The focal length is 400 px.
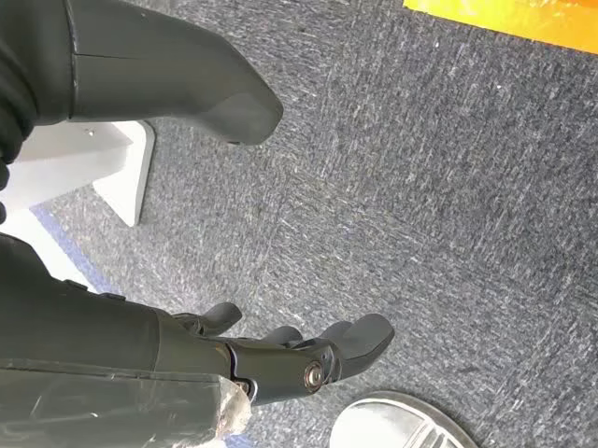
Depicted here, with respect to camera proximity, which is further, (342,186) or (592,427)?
(342,186)

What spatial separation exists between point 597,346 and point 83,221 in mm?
1478

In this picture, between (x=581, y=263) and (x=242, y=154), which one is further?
(x=242, y=154)

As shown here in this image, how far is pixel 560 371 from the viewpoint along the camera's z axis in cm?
57.7

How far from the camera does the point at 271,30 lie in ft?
2.57

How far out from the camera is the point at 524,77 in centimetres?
54.7

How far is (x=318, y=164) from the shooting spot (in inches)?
30.21

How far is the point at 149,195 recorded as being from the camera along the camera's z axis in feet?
3.71

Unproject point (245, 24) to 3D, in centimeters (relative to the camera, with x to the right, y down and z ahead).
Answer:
(-11.1, -40.8, 82.0)

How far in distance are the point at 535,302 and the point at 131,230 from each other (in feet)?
3.53

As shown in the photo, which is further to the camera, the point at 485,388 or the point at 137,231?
the point at 137,231

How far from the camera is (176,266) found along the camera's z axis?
1105mm

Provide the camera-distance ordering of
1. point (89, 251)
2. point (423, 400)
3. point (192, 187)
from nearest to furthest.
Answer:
point (423, 400)
point (192, 187)
point (89, 251)

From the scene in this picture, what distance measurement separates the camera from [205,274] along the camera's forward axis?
103.3 cm

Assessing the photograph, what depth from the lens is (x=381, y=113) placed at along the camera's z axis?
67.6 centimetres

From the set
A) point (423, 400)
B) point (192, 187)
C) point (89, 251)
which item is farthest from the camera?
point (89, 251)

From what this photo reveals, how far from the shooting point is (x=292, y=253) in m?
0.84

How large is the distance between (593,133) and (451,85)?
191 mm

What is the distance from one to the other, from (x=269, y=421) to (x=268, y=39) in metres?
0.87

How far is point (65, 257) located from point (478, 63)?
5.202ft

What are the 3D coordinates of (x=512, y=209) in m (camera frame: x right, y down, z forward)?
(0.301, -0.020, 0.580)

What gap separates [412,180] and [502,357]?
30.6cm

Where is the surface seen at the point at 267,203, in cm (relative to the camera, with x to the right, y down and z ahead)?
(-6.8, -4.3, 86.1)
